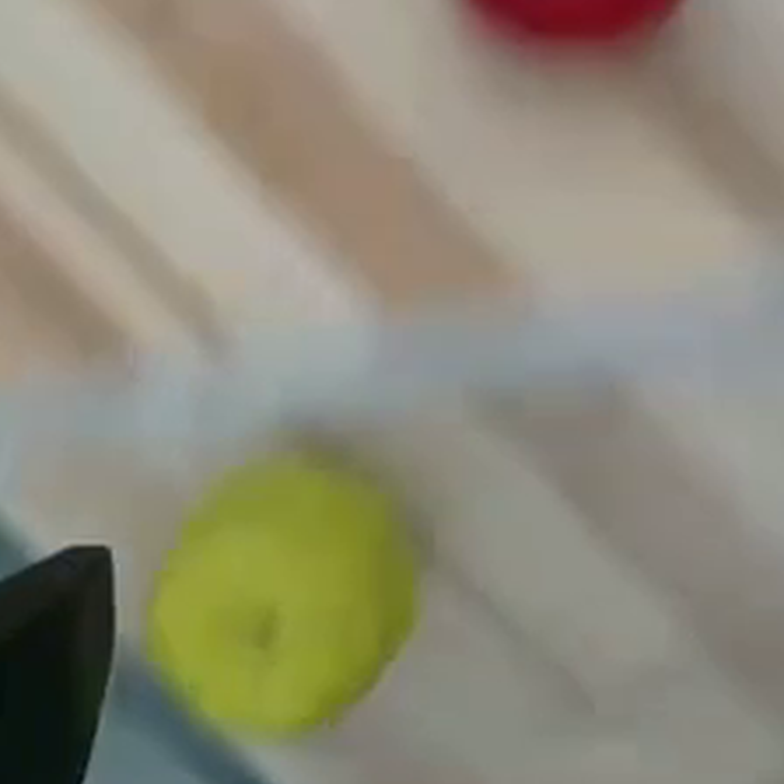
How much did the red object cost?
Can't tell from the photo.
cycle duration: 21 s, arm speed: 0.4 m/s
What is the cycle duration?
The cycle duration is 21 s.
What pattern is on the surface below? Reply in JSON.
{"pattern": "diagonal stripes"}
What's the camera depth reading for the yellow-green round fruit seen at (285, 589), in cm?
28.2 cm
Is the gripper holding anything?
No, the gripper doesn't appear to be holding or touching anything.
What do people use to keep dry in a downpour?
An umbrella or raincoat
